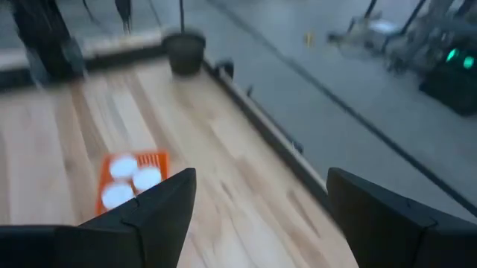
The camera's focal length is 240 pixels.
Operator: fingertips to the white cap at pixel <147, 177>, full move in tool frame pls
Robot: left: 163 mm, down: 152 mm, forward: 255 mm
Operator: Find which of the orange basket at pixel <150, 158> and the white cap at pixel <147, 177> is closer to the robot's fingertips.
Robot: white cap
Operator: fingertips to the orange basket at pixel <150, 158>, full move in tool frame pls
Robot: left: 185 mm, down: 153 mm, forward: 328 mm
